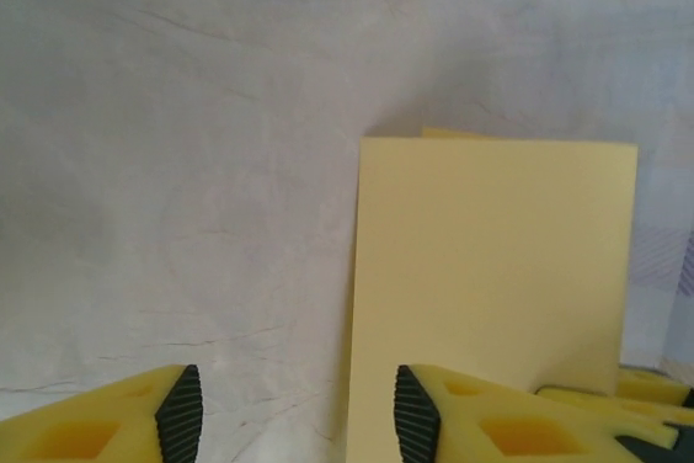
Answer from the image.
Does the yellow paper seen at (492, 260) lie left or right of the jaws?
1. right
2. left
1.

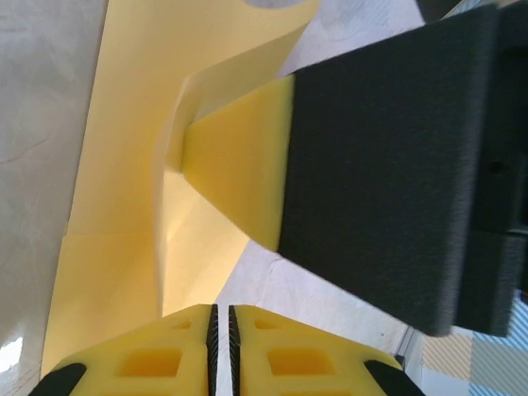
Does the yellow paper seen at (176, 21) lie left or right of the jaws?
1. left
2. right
1.

